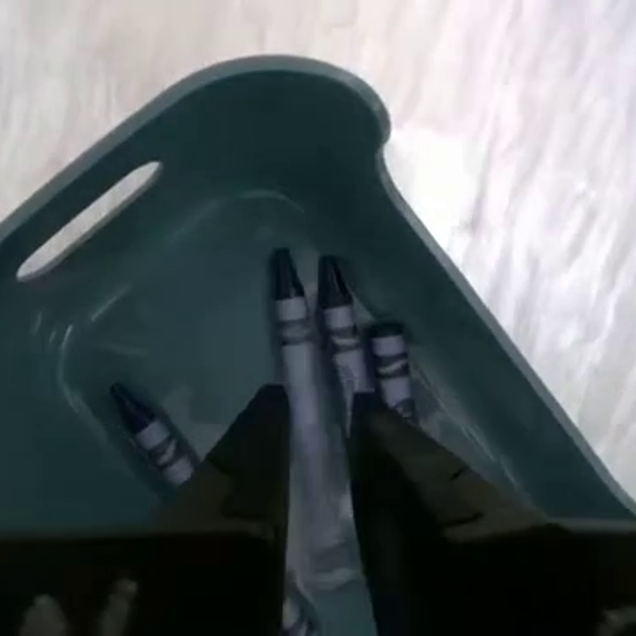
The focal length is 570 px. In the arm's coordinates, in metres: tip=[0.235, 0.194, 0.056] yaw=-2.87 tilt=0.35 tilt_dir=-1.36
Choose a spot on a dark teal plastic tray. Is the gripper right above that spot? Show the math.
Dark teal plastic tray: at (142, 311)
Spot straight below the gripper: (302, 389)
Gap right in the picture: about -0.042 m
Gap up in the picture: about 0.021 m
Picture right, in the arm's axes = (cos(yaw), sin(yaw)) = (cos(-2.87), sin(-2.87)) = (-0.963, -0.268)
Picture up, in the arm's axes = (-sin(yaw), cos(yaw)) = (0.268, -0.963)
Move = gap right * picture right + gap up * picture up = -0.042 * (-0.963, -0.268) + 0.021 * (0.268, -0.963) = (0.046, -0.009) m
Target = tip + move = (0.235, 0.194) + (0.046, -0.009) = (0.281, 0.185) m
Length of the move = sqrt(0.046^2 + (-0.009)^2) = 0.047 m
Lined up (within 0.02 m)? 0.047 >= 0.02, so no
